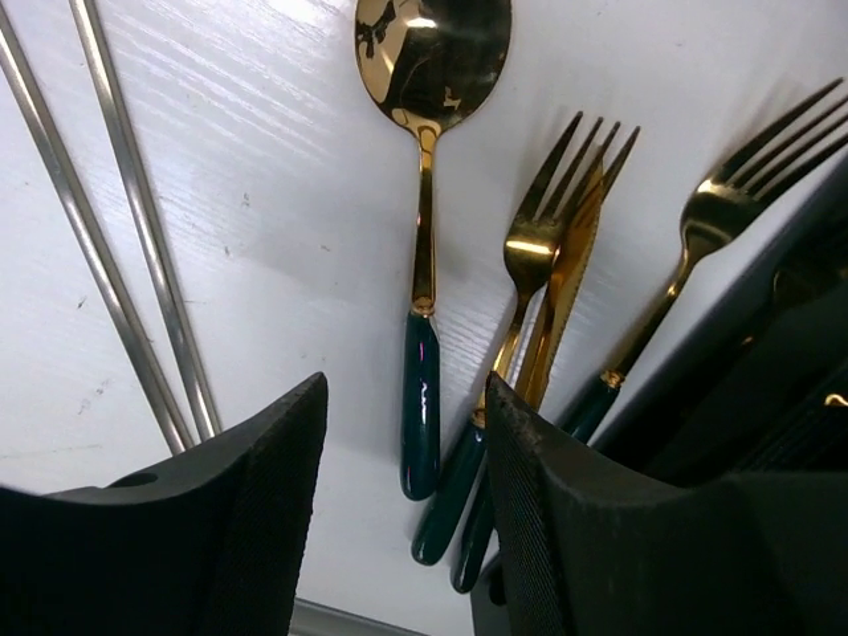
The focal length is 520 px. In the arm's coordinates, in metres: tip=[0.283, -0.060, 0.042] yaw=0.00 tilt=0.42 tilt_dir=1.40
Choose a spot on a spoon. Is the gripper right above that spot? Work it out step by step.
Spoon: pixel (424, 265)
Where the gripper would land: (399, 329)
Offset right in the picture ≈ 0.008 m
Offset up in the picture ≈ 0.023 m
Picture right, in the arm's axes = (cos(yaw), sin(yaw)) = (cos(0.00), sin(0.00)) = (1.000, 0.000)
Picture up, in the arm's axes = (-sin(yaw), cos(yaw)) = (0.000, 1.000)
Move = offset right × picture right + offset up × picture up = 0.008 × (1.000, 0.000) + 0.023 × (0.000, 1.000) = (0.008, 0.023) m
Target = tip + move = (0.283, -0.060) + (0.008, 0.023) = (0.291, -0.037) m
Distance to move = √(0.008² + 0.023²) = 0.024 m
Lined up (within 0.02 m)? 0.024 ≥ 0.02, so no
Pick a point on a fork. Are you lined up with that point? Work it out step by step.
Fork: pixel (533, 253)
Where the gripper would land: (399, 329)
Offset right in the picture ≈ 0.043 m
Offset up in the picture ≈ 0.027 m
Picture right, in the arm's axes = (cos(yaw), sin(yaw)) = (cos(0.00), sin(0.00)) = (1.000, 0.000)
Picture up, in the arm's axes = (-sin(yaw), cos(yaw)) = (0.000, 1.000)
Move = offset right × picture right + offset up × picture up = 0.043 × (1.000, 0.000) + 0.027 × (0.000, 1.000) = (0.043, 0.027) m
Target = tip + move = (0.283, -0.060) + (0.043, 0.027) = (0.326, -0.033) m
Distance to move = √(0.043² + 0.027²) = 0.051 m
Lined up (within 0.02 m)? 0.051 ≥ 0.02, so no
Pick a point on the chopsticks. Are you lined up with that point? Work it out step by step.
Chopsticks: pixel (147, 225)
Where the gripper would land: (399, 329)
Offset right in the picture ≈ -0.076 m
Offset up in the picture ≈ 0.037 m
Picture right, in the arm's axes = (cos(yaw), sin(yaw)) = (cos(0.00), sin(0.00)) = (1.000, 0.000)
Picture up, in the arm's axes = (-sin(yaw), cos(yaw)) = (0.000, 1.000)
Move = offset right × picture right + offset up × picture up = -0.076 × (1.000, 0.000) + 0.037 × (0.000, 1.000) = (-0.076, 0.037) m
Target = tip + move = (0.283, -0.060) + (-0.076, 0.037) = (0.207, -0.023) m
Distance to move = √((-0.076)² + 0.037²) = 0.085 m
Lined up (within 0.02 m)? 0.085 ≥ 0.02, so no
